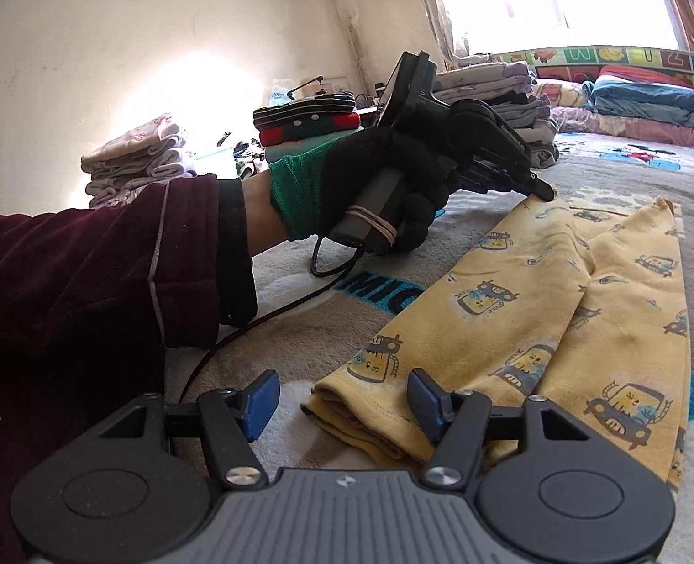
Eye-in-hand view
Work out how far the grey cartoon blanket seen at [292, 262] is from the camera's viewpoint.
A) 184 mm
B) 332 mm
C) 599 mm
B

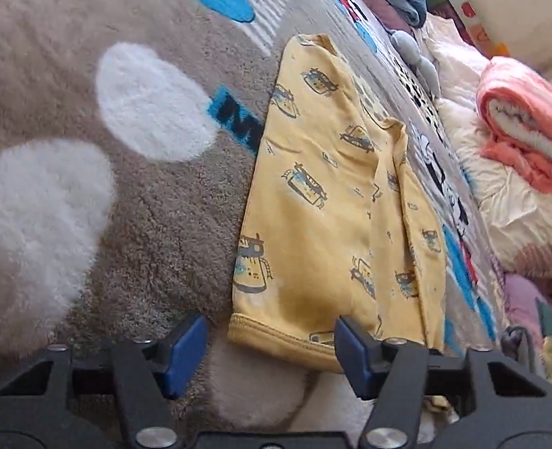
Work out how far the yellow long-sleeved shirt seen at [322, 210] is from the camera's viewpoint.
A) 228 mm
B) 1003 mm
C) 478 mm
A

